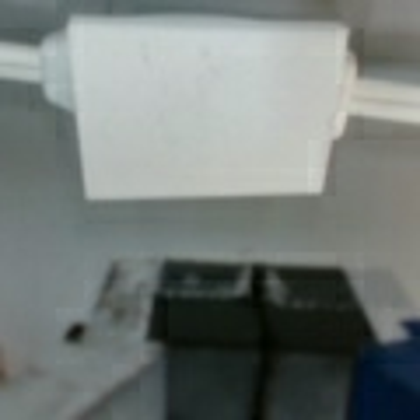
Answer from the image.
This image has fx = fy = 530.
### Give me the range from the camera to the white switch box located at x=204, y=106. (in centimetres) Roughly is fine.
9

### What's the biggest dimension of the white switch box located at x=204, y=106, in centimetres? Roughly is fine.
5

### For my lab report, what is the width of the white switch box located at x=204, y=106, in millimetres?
30

